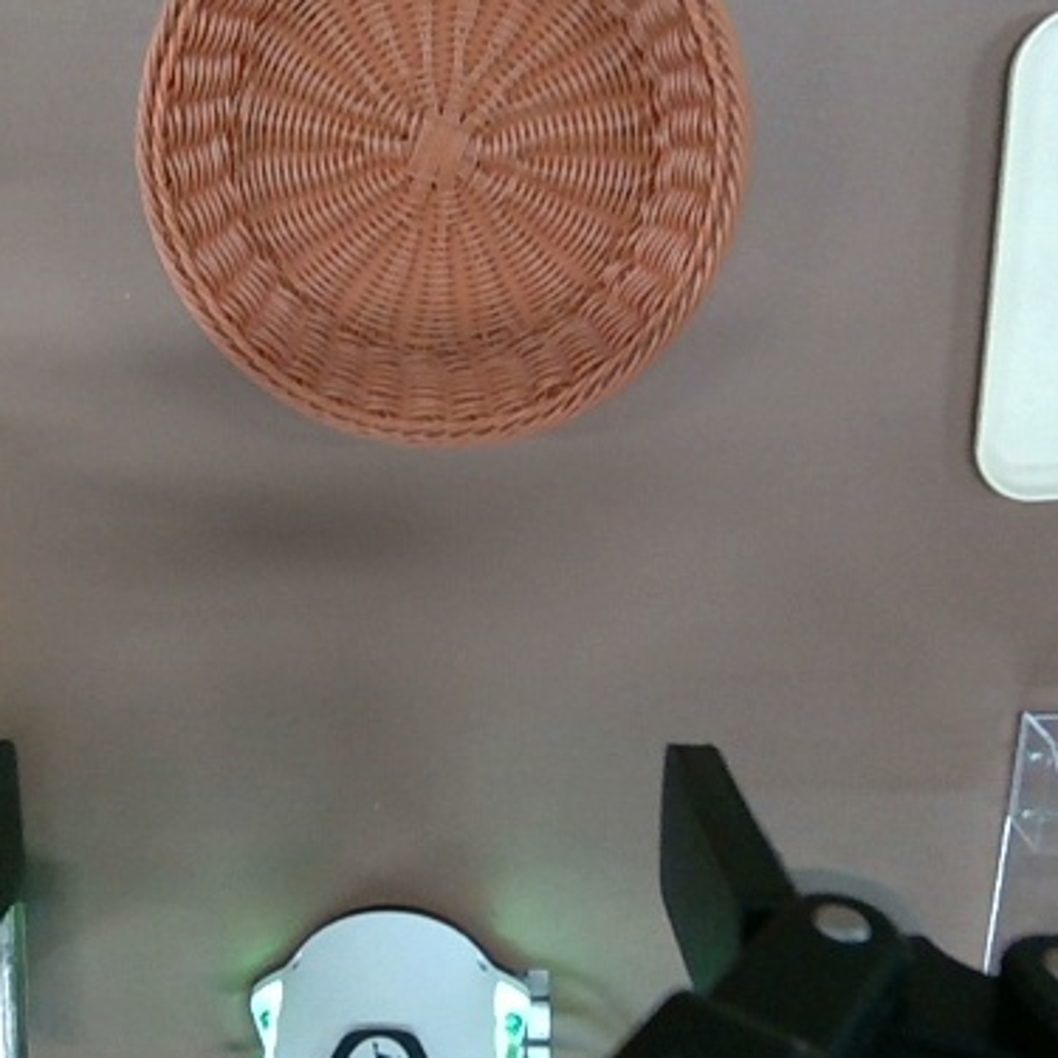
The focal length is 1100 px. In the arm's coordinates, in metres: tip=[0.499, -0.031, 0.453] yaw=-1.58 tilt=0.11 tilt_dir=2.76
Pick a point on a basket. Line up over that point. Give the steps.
Basket: pixel (444, 134)
Where the gripper would land: (435, 289)
Error right in the image: about 0.005 m
Error up in the image: about 0.081 m
Image right, in the arm's axes = (cos(yaw), sin(yaw)) = (cos(-1.58), sin(-1.58)) = (-0.009, -1.000)
Image up, in the arm's axes = (-sin(yaw), cos(yaw)) = (1.000, -0.009)
Move = error right * image right + error up * image up = 0.005 * (-0.009, -1.000) + 0.081 * (1.000, -0.009) = (0.081, -0.006) m
New position = tip + move = (0.499, -0.031) + (0.081, -0.006) = (0.580, -0.037) m
Distance to move = sqrt(0.081^2 + (-0.006)^2) = 0.081 m
Lined up to begin with (within 0.02 m)? 0.081 >= 0.02, so no
